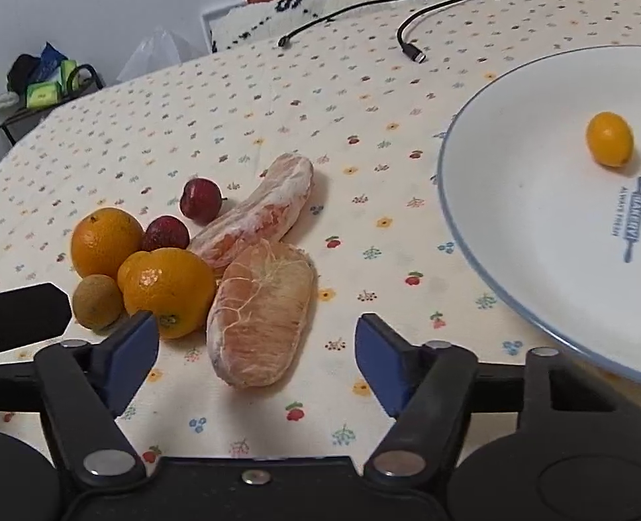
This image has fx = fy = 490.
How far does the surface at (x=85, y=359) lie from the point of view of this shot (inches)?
It's 3.6 in away.
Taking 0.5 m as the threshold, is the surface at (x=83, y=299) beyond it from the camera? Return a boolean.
false
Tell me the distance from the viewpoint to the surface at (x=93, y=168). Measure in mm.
It's 367 mm away.
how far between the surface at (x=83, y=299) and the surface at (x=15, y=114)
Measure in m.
Looks like 1.905 m.
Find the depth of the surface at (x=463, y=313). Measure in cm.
The camera is 18.4 cm from the surface at (x=463, y=313).
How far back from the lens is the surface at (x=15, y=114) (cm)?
About 165.1 cm from the camera.
